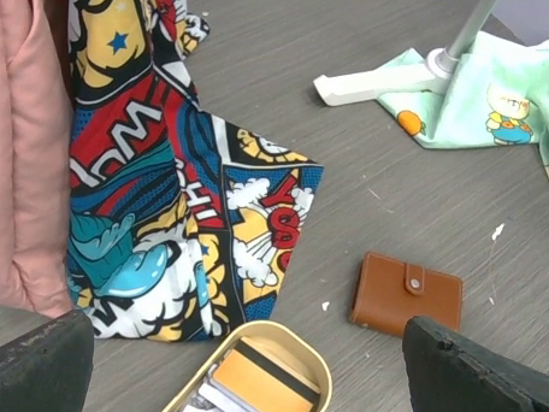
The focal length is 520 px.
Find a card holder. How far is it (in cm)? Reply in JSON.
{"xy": [406, 292], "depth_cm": 51.1}
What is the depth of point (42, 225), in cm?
34.7
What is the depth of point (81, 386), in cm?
13.8
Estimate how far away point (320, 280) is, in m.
0.534
